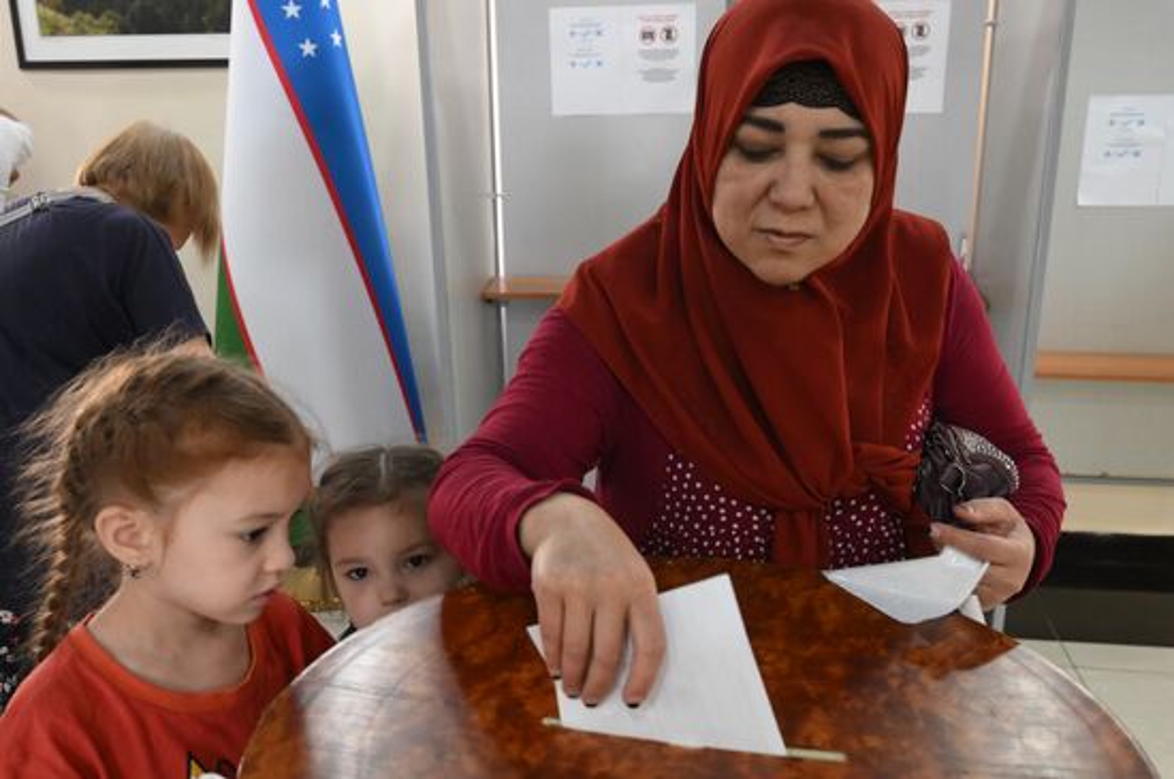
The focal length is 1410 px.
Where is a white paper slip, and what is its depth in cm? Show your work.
Location: (692, 681)
Edges: (562, 720), (754, 662)
Apparent size = sqrt((754 - 562)**2 + (720 - 662)**2) = 201 px
Real size ~ 14.4 cm
Distance from the camera = focal length * real size / apparent size = 1410 * 14.4 / 201 = 101.0 cm
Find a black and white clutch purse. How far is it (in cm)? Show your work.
Location: (961, 470)
Edges: (918, 477), (1014, 464)
Apparent size = sqrt((1014 - 918)**2 + (477 - 464)**2) = 97 px
Real size ~ 9.0 cm
Distance from the camera = focal length * real size / apparent size = 1410 * 9.0 / 97 = 130.8 cm
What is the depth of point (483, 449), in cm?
125.5
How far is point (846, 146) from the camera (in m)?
1.23
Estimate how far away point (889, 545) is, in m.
1.34
